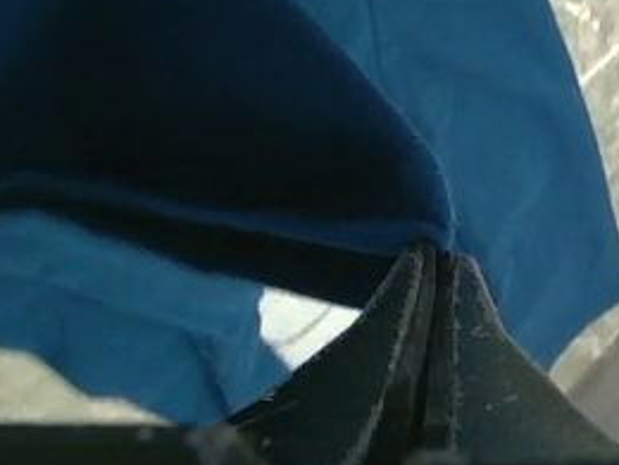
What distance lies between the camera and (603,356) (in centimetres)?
75.8

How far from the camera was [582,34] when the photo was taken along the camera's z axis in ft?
1.461

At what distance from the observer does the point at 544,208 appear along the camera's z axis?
51.8cm

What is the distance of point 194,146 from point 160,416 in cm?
20.7

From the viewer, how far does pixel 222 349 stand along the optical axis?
391 mm

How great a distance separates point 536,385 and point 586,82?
1.368 feet

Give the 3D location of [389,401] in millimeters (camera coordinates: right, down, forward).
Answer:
(8, 15, 87)

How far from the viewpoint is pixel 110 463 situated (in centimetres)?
3.6

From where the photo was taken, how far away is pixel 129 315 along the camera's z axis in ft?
1.137

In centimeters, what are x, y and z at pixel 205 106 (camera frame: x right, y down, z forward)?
(-2.3, -2.9, 21.5)

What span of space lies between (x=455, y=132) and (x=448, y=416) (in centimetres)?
33.5

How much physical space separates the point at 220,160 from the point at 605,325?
1.915 ft

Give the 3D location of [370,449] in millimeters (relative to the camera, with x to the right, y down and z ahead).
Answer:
(5, 17, 75)

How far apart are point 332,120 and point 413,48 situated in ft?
0.559

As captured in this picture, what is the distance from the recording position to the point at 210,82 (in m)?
0.215

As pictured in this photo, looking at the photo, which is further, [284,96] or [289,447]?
[284,96]

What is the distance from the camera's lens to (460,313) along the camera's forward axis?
0.112 meters

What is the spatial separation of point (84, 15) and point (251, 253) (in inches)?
3.30

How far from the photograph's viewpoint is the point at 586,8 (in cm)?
43.4
